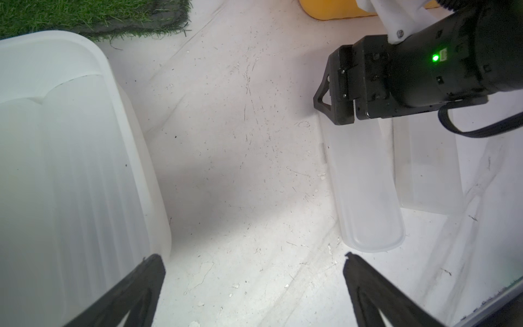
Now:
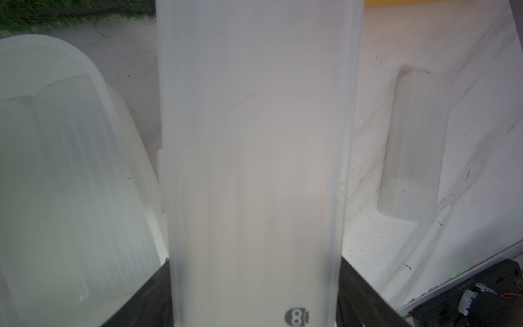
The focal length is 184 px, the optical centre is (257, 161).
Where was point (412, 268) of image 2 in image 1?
[453, 274]
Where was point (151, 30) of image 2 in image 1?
[159, 44]
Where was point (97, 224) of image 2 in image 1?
[88, 219]
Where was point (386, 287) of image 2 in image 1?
[426, 300]
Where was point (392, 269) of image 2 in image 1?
[428, 276]
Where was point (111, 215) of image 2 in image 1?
[104, 210]
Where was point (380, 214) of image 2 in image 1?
[400, 208]
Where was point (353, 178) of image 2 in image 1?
[363, 169]
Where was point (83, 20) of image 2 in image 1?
[101, 38]
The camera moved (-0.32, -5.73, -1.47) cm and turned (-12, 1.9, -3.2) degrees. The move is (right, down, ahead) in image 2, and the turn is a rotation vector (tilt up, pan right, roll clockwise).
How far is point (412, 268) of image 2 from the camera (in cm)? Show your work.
In image 1: (453, 274)
Lens distortion: small, but non-square pixels can throw off triangulation
Estimated depth ≈ 27.9 cm
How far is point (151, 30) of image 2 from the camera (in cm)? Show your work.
In image 1: (159, 44)
Lens distortion: small, but non-square pixels can throw off triangulation
Estimated depth ≈ 22.7 cm
